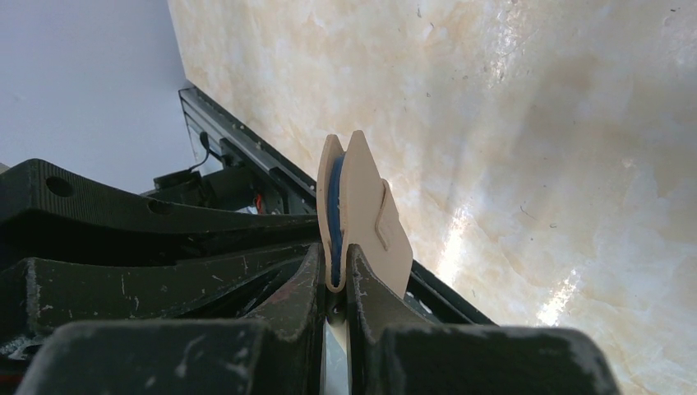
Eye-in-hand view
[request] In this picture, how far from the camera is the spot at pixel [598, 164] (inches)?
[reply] 6.2 in
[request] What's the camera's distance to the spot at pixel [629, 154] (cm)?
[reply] 14.7 cm
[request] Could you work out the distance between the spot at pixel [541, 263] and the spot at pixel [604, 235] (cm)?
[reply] 4.0 cm
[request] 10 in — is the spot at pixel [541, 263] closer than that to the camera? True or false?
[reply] true
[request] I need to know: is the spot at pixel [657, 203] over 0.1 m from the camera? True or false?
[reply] true
